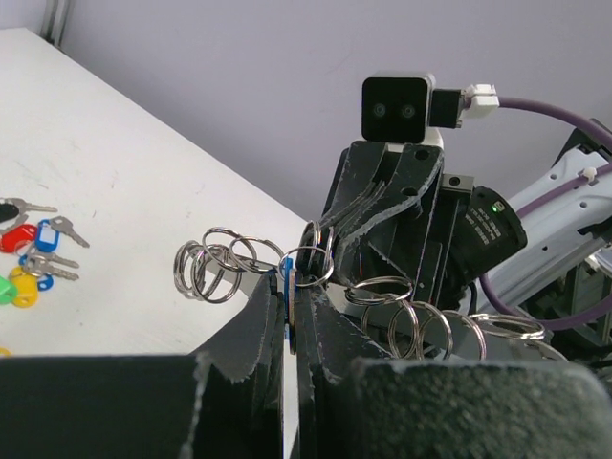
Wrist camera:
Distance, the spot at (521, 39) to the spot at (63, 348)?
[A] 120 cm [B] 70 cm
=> [B] 70 cm
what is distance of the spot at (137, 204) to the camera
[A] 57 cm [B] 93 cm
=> [A] 57 cm
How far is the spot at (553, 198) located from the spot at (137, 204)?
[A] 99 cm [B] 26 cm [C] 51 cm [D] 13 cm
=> [C] 51 cm
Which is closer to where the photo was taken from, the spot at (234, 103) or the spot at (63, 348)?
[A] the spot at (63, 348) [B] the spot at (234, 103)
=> [A] the spot at (63, 348)
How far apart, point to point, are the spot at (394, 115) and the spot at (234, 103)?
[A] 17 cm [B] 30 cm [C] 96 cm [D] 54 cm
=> [D] 54 cm
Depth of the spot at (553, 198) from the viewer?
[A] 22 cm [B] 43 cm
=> [B] 43 cm
